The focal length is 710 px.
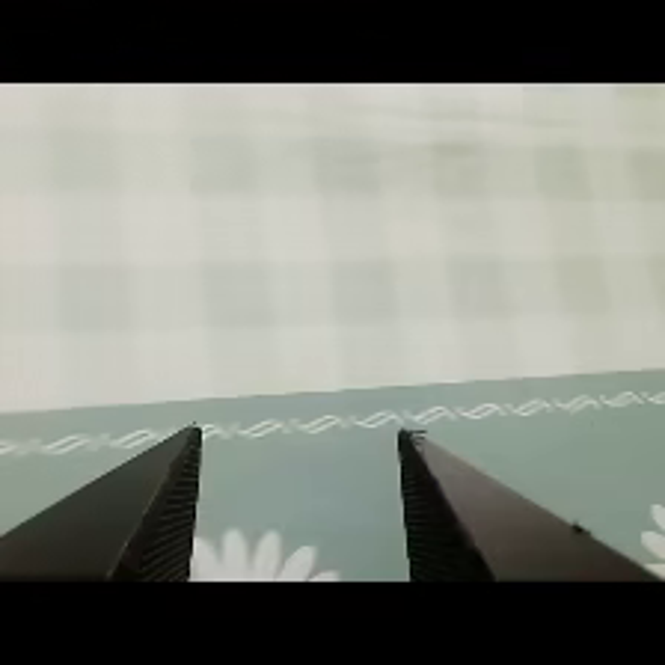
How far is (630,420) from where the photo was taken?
0.469 metres

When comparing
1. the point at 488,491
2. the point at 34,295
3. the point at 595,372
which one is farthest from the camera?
the point at 595,372

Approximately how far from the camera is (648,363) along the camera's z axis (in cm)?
48.0

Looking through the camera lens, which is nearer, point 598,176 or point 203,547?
point 203,547

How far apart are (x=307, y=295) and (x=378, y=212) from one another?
0.239 ft

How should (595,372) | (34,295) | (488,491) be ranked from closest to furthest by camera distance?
(488,491)
(34,295)
(595,372)

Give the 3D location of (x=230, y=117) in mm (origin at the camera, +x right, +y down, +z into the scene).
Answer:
(-48, -135, 425)

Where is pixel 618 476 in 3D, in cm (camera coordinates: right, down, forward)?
(19.8, 8.5, 45.8)

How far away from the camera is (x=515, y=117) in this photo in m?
0.486

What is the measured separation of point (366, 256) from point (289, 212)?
54 millimetres

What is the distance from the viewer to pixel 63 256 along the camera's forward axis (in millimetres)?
384

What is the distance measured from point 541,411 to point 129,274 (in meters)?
0.266

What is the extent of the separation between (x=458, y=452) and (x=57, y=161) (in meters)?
0.284

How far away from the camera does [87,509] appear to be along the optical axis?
85 millimetres

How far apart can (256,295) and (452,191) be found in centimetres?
15.0

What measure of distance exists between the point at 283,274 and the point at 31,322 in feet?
0.462

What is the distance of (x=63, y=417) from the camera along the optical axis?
370 millimetres

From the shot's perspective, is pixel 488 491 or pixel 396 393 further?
pixel 396 393

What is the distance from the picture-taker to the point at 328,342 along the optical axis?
16.46 inches

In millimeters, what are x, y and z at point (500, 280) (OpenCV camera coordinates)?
(122, -41, 459)

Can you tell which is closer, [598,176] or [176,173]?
[176,173]

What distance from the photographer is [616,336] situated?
47.7 centimetres

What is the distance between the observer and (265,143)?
42.9 cm
